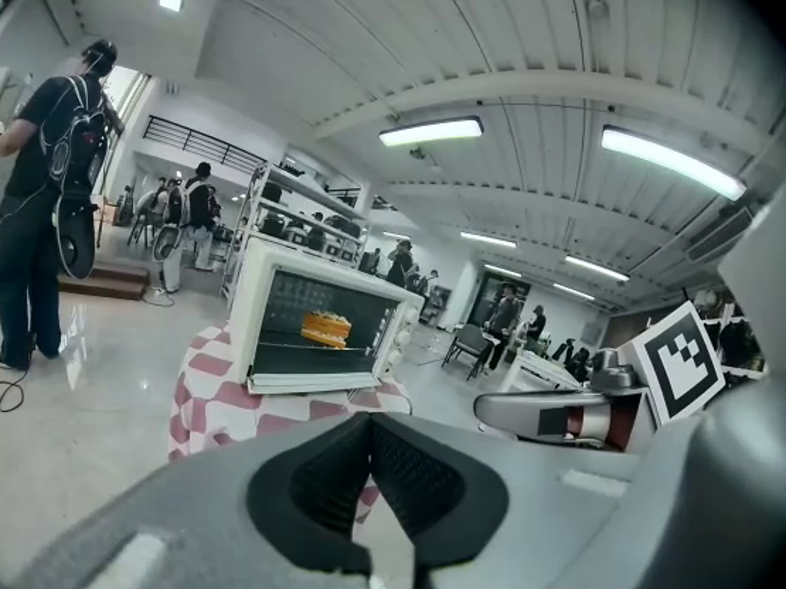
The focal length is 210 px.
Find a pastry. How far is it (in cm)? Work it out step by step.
Pixel: (325, 329)
Edges: (301, 321), (349, 335)
Apparent span = √((349 − 301)² + (335 − 321)²) = 50 px
Actual span ≈ 11.6 cm
Depth = focal length × actual span / apparent span = 210 × 11.6 / 50 = 48.7 cm
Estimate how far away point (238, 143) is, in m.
3.54
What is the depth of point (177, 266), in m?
2.15
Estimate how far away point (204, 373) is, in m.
0.36
